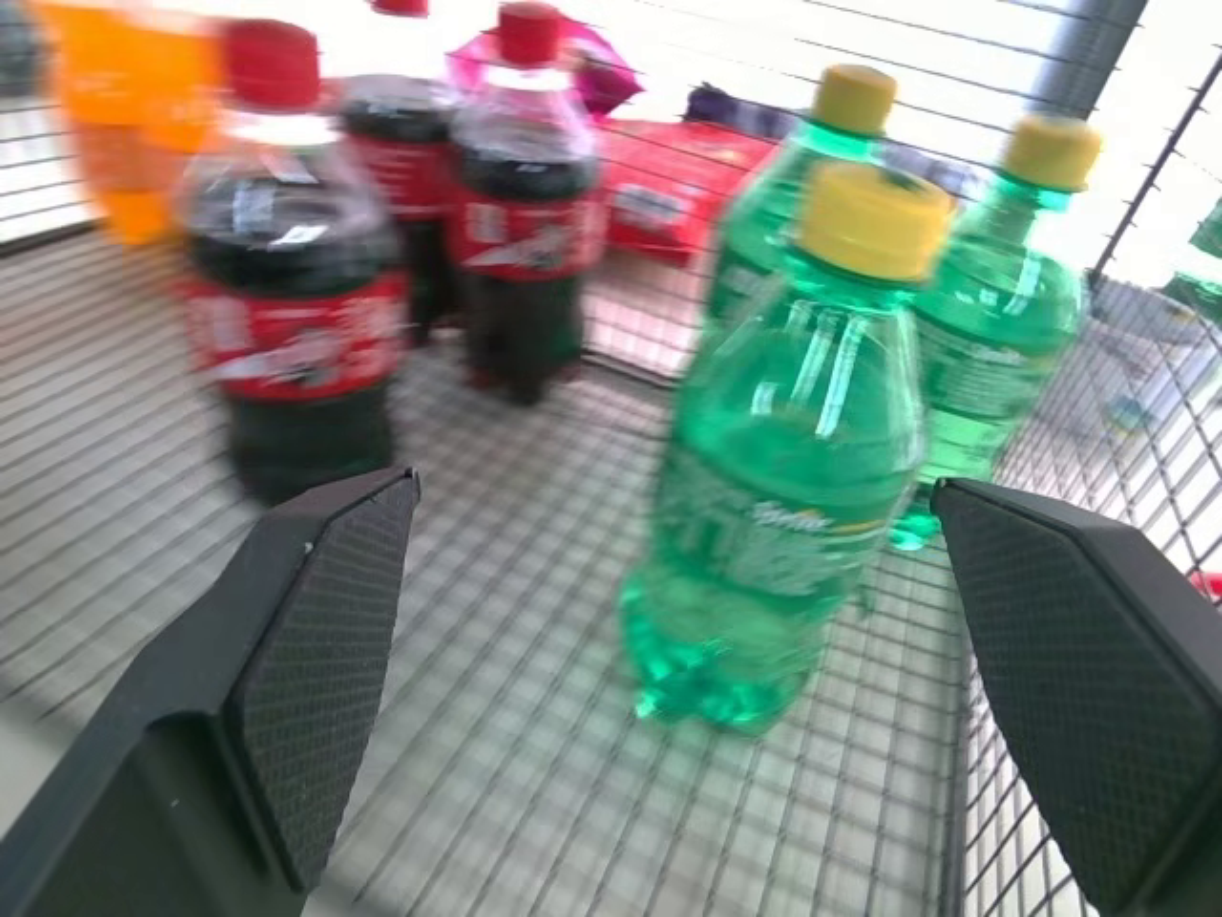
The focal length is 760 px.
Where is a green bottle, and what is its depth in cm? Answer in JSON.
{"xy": [791, 459], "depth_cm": 16.4}
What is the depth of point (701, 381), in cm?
17.7
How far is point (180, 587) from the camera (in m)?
0.255
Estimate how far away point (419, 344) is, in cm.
38.3
